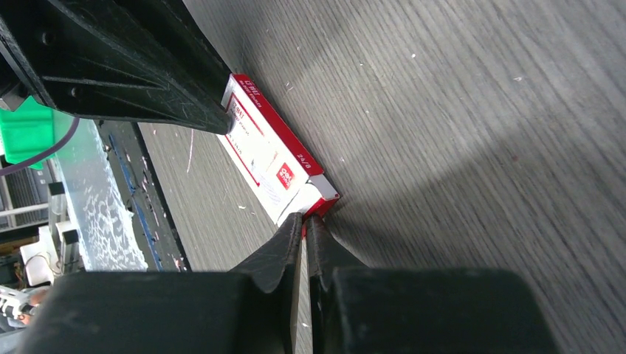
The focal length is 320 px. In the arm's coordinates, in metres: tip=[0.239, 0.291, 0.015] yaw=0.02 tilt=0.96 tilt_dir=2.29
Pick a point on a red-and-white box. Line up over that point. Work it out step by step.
Red-and-white box: pixel (281, 171)
Going straight down, the gripper lands at: (313, 216)
Error right in the image ≈ -0.009 m
Error up in the image ≈ 0.022 m
Image right, in the arm's axes = (cos(yaw), sin(yaw)) = (cos(0.02), sin(0.02)) = (1.000, 0.020)
Image up, in the arm's axes = (-sin(yaw), cos(yaw)) = (-0.020, 1.000)
Move = error right × image right + error up × image up = -0.009 × (1.000, 0.020) + 0.022 × (-0.020, 1.000) = (-0.009, 0.022) m
New position = tip + move = (0.239, 0.291) + (-0.009, 0.022) = (0.230, 0.313) m
Distance to move = √((-0.009)² + 0.022²) = 0.024 m
Already lined up (within 0.02 m)? 0.024 ≥ 0.02, so no
